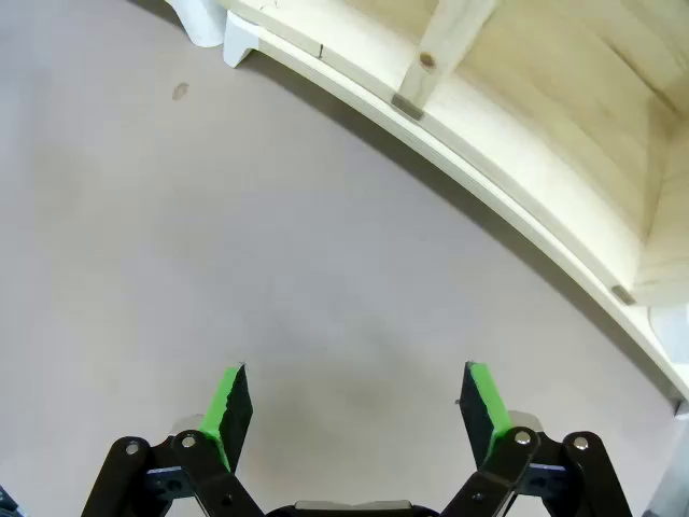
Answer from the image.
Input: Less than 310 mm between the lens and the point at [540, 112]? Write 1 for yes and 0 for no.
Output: 1
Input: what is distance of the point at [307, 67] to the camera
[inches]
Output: 8.9 in
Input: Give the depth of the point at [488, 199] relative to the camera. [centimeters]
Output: 23.3 cm
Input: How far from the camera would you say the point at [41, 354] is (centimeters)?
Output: 21.9 cm
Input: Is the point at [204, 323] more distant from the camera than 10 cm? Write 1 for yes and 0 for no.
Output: 1
